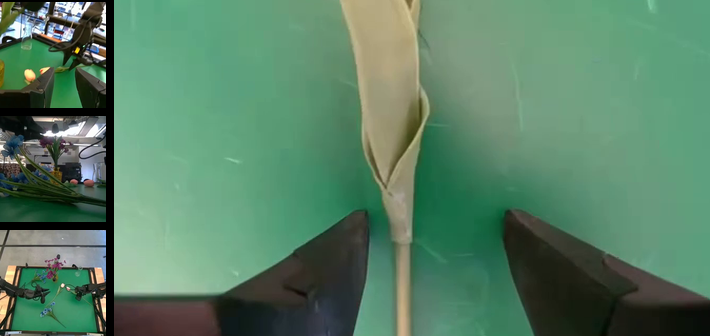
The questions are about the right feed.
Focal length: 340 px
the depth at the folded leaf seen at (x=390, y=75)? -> about 0.095 m
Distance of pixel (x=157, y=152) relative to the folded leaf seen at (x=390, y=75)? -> about 0.083 m
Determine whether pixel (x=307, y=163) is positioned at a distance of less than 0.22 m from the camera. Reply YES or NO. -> YES
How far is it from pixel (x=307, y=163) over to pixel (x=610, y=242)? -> about 0.103 m
